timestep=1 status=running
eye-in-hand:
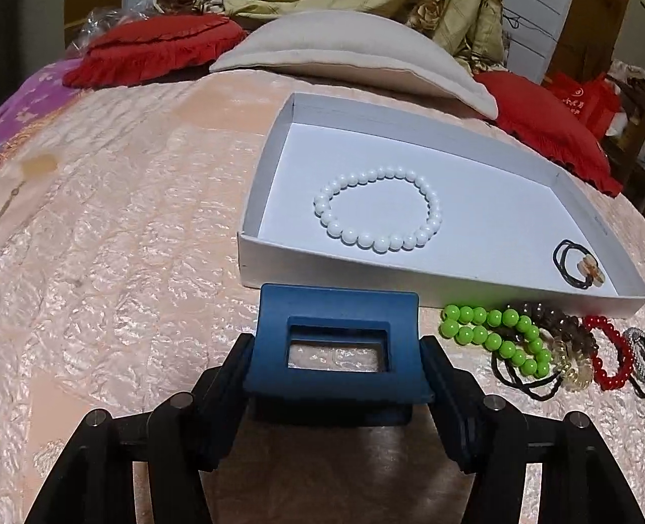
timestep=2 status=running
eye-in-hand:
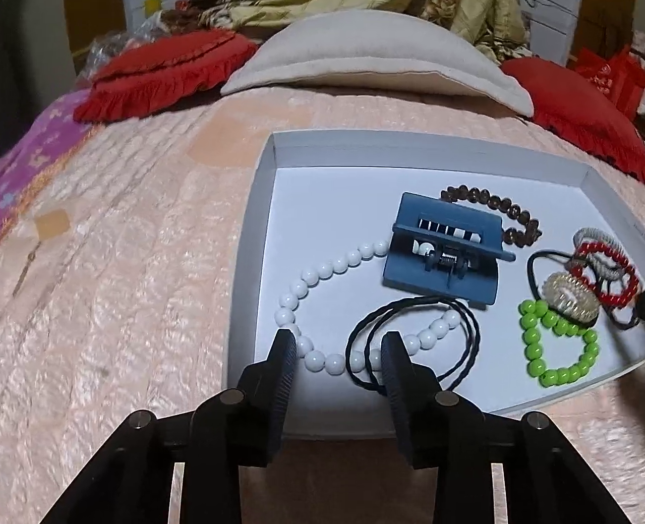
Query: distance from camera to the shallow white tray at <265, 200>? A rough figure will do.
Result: 203 mm.
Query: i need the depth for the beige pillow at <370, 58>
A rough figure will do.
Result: 335 mm.
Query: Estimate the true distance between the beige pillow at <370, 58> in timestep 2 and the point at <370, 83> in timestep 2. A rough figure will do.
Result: 38 mm.
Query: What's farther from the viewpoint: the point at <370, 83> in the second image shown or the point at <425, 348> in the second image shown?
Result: The point at <370, 83> in the second image shown.
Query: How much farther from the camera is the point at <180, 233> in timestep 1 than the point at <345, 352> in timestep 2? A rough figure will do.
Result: 27 mm.
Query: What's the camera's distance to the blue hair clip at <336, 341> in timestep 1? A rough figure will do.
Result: 128 mm.
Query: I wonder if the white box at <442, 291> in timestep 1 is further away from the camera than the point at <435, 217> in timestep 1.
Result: No.
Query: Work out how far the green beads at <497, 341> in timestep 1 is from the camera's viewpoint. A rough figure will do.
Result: 139 mm.
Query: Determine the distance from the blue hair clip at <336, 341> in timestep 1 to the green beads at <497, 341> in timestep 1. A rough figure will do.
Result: 86 mm.
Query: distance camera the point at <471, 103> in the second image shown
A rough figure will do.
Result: 376 mm.
